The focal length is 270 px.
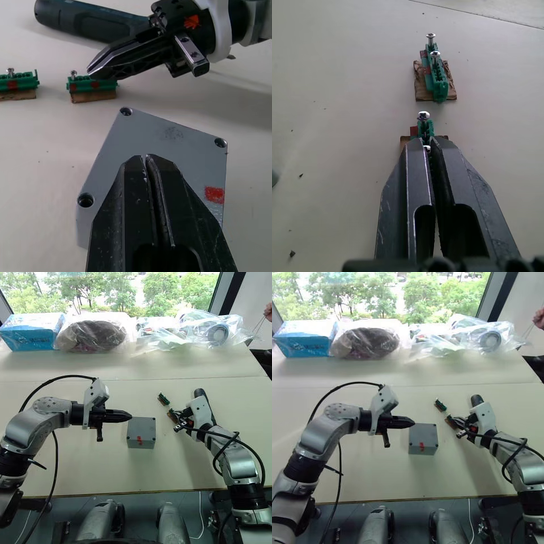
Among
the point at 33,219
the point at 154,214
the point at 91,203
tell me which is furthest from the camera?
the point at 33,219

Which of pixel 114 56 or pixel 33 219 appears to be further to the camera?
pixel 114 56

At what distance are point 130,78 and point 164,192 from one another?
0.224 meters

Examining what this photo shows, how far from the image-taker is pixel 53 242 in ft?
0.537

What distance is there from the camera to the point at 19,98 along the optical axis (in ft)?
0.767

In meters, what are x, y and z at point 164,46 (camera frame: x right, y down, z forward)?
(0.023, -0.071, 0.214)

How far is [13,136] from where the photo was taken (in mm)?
209

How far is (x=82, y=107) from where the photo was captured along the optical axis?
24.3 cm

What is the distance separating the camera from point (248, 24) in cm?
22.5

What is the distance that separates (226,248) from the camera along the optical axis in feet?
0.201

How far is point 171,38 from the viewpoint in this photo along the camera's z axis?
0.693 feet

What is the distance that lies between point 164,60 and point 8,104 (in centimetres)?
14.2

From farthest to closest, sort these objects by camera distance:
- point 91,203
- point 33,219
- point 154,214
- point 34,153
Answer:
point 34,153 > point 33,219 > point 91,203 > point 154,214

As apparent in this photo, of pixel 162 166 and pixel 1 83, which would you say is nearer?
pixel 162 166

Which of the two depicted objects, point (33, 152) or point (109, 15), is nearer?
point (33, 152)

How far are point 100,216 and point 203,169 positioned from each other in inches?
3.98

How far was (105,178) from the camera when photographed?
13.8 centimetres

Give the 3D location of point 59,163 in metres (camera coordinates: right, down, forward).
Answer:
(-0.060, 0.021, 0.202)

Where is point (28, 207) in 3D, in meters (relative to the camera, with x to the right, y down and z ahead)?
(-0.073, 0.049, 0.174)

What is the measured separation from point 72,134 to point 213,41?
0.138 meters

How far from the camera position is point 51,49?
288mm

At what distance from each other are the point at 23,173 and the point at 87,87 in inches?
3.84

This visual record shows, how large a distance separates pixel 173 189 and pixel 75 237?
0.397ft
